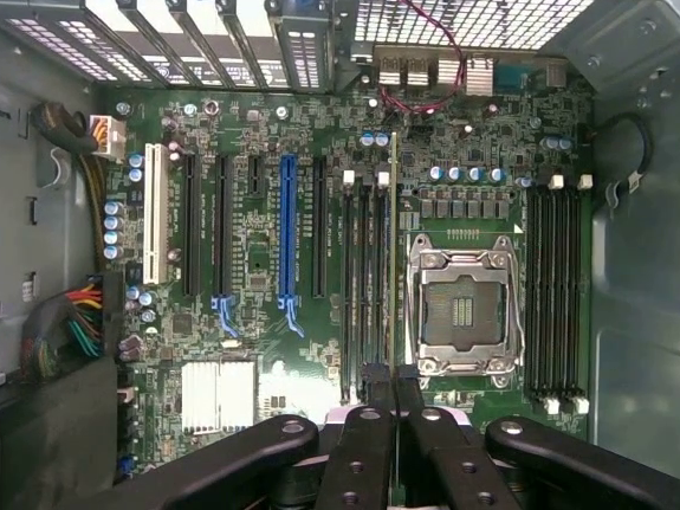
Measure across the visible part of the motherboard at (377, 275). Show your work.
Real span ≈ 30.7 cm
Edges: (125, 281), (589, 270)
Span in pixels = √((589 - 125)² + (281 - 270)²) = 464 px
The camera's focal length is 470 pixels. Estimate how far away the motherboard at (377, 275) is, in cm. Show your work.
Depth = focal length · real span / span in pixels = 470 · 30.7 / 464 = 31.1 cm
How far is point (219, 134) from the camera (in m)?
0.301
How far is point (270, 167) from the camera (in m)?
0.303
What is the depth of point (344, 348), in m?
0.305
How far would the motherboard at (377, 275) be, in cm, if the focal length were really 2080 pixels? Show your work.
Depth = focal length · real span / span in pixels = 2080 · 30.7 / 464 = 137.6 cm
